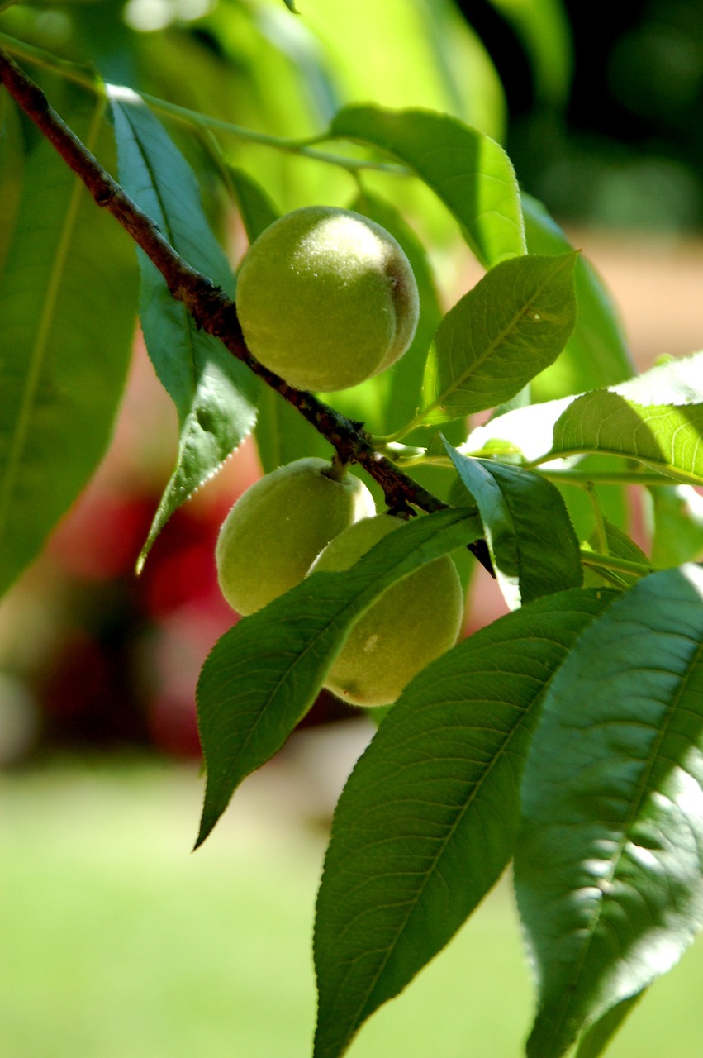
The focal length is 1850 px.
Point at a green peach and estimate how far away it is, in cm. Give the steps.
Position in the image: (392, 620)
Endpoints: (384, 705), (401, 518)
Apparent size = sqrt((401 - 384)**2 + (705 - 518)**2) = 188 px
Real size ~ 3.9 cm
Distance from the camera = focal length * real size / apparent size = 1850 * 3.9 / 188 = 38.4 cm
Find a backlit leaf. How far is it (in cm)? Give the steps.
Position in the image: (448, 172)
Endpoints: (351, 106), (524, 245)
Apparent size = sqrt((524 - 351)**2 + (245 - 106)**2) = 222 px
Real size ~ 5.5 cm
Distance from the camera = focal length * real size / apparent size = 1850 * 5.5 / 222 = 45.8 cm
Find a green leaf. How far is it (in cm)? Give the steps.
Position in the image: (169, 320)
Endpoints: (140, 99), (207, 476)
Apparent size = sqrt((207 - 140)**2 + (476 - 99)**2) = 383 px
Real size ~ 8.5 cm
Distance from the camera = focal length * real size / apparent size = 1850 * 8.5 / 383 = 41.1 cm
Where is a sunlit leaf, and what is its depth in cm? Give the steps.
Position in the image: (296, 652)
Endpoints: (197, 842), (439, 512)
Apparent size = sqrt((439 - 197)**2 + (842 - 512)**2) = 409 px
Real size ~ 7.6 cm
Distance from the camera = focal length * real size / apparent size = 1850 * 7.6 / 409 = 34.4 cm
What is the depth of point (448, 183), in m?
0.46
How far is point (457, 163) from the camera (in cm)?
45.6
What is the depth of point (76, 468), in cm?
53.1
